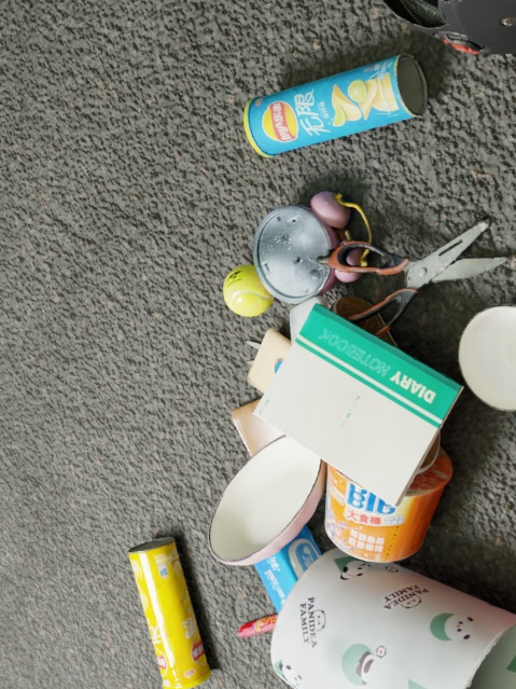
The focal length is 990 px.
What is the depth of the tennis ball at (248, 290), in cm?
125.0
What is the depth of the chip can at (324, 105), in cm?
113.2
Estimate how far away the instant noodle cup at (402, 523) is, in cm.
116.8
